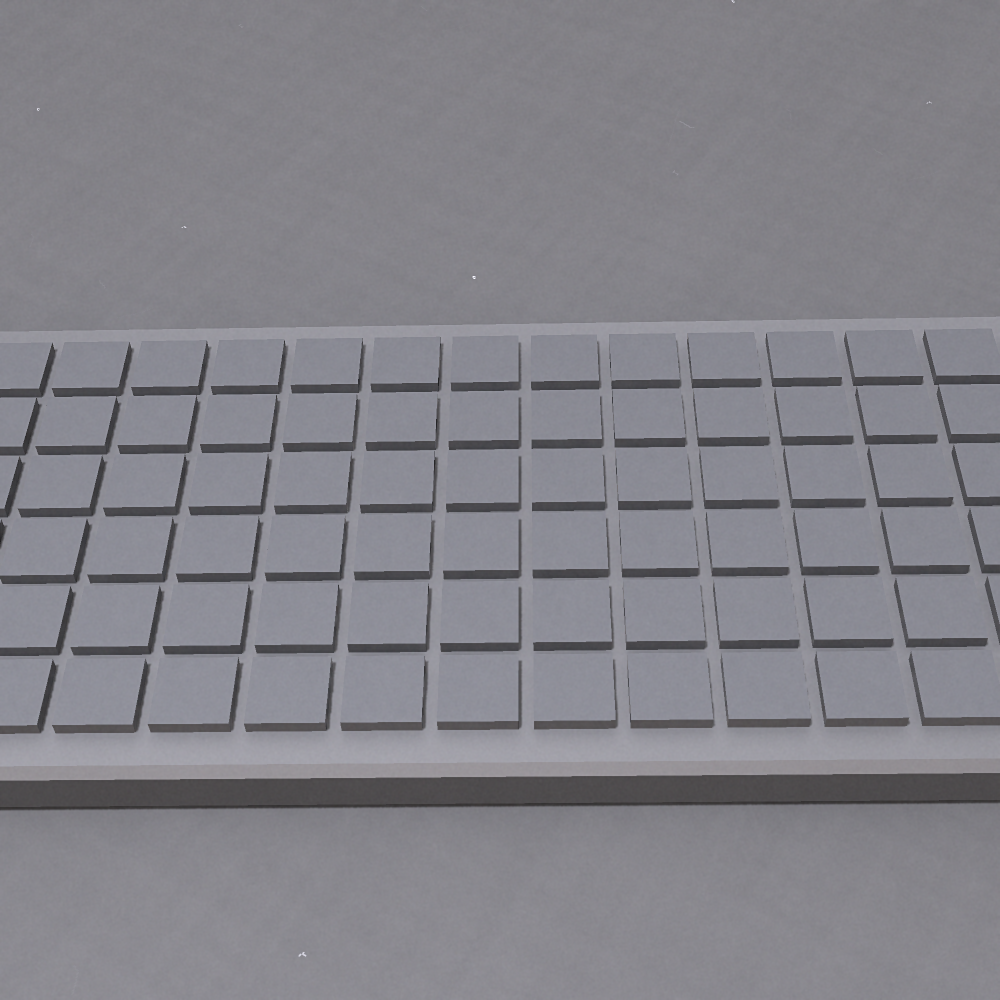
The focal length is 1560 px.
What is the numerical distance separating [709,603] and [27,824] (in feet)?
0.478

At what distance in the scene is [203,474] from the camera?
351mm

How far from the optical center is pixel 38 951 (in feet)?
0.966

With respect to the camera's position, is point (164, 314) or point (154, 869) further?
point (164, 314)

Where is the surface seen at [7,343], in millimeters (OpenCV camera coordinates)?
(-121, -38, 382)

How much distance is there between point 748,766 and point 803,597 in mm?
43

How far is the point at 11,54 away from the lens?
498 millimetres

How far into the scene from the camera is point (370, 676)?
12.34 inches

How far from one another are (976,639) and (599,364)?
0.367ft

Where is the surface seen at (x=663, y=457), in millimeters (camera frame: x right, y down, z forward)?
(37, -10, 351)

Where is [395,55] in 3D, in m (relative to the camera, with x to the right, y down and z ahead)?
(-0.033, -0.140, 0.491)

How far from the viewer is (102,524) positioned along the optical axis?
34.2 centimetres

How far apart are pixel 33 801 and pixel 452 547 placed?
10.0 centimetres

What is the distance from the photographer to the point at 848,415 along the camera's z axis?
358 mm

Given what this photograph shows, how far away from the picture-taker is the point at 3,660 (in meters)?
0.319

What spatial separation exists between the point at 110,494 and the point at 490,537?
0.086 meters

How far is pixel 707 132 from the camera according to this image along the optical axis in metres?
0.460

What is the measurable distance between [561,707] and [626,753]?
0.016 metres

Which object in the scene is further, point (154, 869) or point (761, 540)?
point (761, 540)

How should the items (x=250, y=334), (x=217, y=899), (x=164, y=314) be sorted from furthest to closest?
1. (x=164, y=314)
2. (x=250, y=334)
3. (x=217, y=899)

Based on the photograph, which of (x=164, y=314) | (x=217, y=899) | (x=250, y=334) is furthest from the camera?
(x=164, y=314)

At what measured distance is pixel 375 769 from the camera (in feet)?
0.996

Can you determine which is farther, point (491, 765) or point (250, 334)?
point (250, 334)
